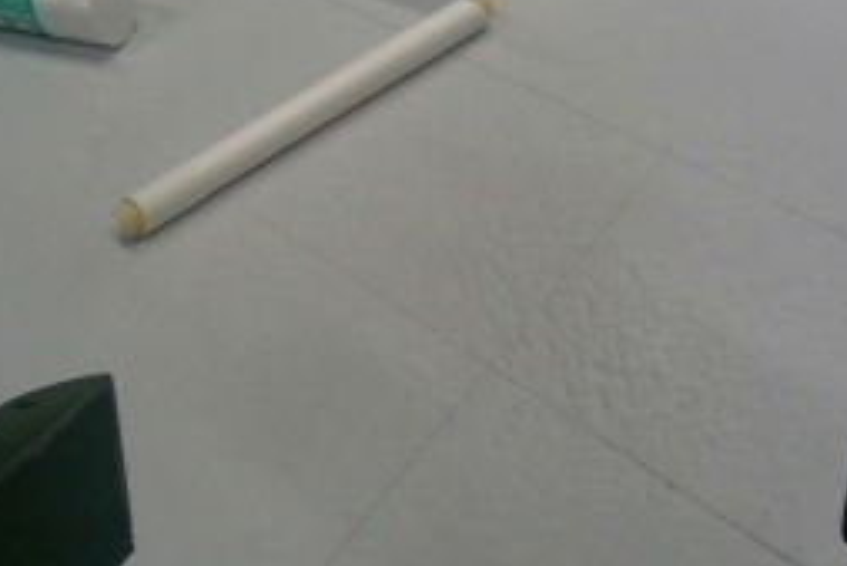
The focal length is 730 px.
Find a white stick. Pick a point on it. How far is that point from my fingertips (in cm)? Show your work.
Where the fingertips would meet: at (474, 396), depth ≈ 11.2 cm
White stick: at (343, 92), depth ≈ 24.1 cm
Forward = object depth - fingertip depth = 24.1 - 11.2 = 12.9 cm
Right of the fingertips ≈ -3.3 cm
Down from the fingertips ≈ -9.3 cm
Total distance = sqrt(forward^2 + right^2 + down^2) = sqrt(12.9^2 + (-3.3)^2 + (-9.3)^2) = 16.2 cm
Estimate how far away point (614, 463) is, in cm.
18.2
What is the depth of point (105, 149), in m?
0.251
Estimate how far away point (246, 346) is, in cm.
20.8
